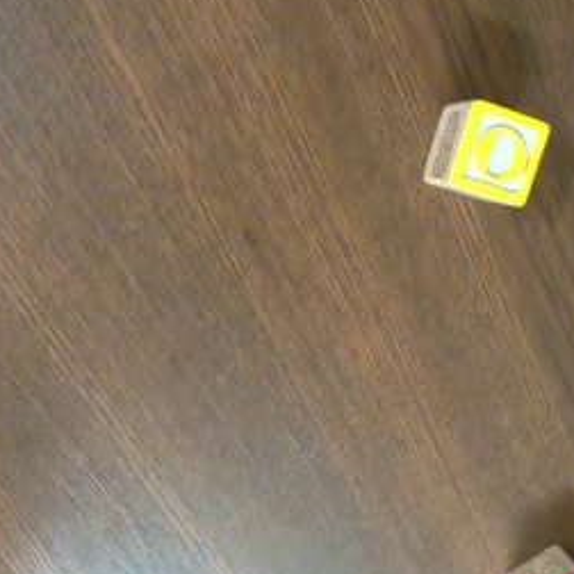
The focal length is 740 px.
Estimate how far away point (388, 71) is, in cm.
27.3
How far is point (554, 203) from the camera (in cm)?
30.1
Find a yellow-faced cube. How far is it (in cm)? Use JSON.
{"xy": [488, 144], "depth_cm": 25.7}
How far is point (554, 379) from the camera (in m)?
0.32
